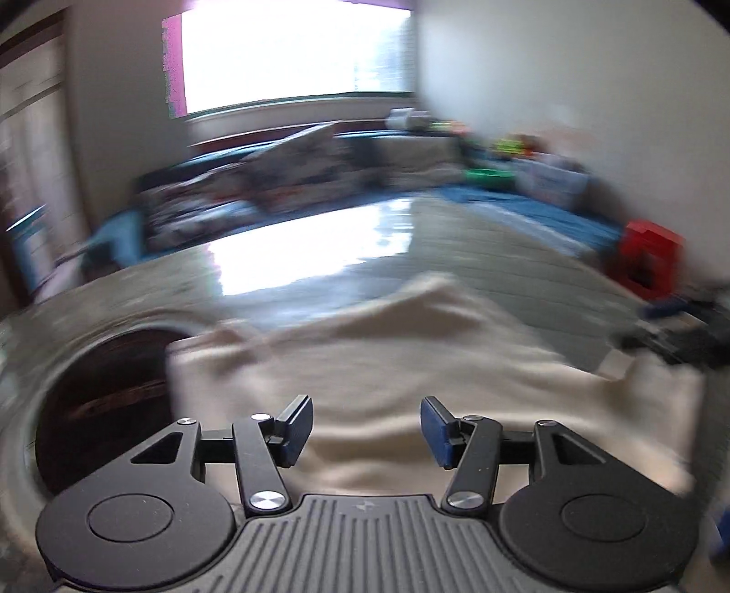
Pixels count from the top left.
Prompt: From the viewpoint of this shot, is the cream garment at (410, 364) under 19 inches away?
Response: yes

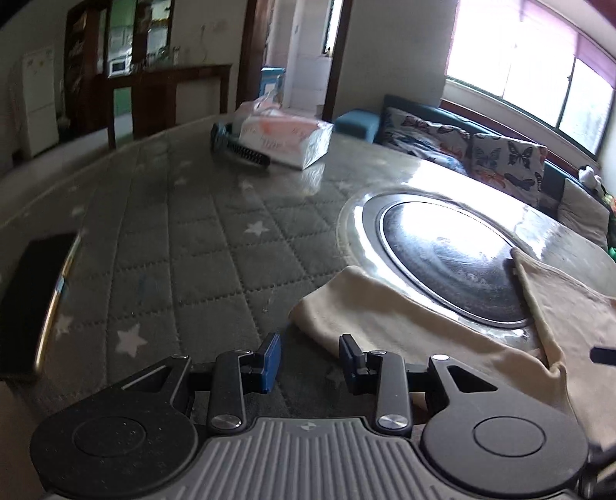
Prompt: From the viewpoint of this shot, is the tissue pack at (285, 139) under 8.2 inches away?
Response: no

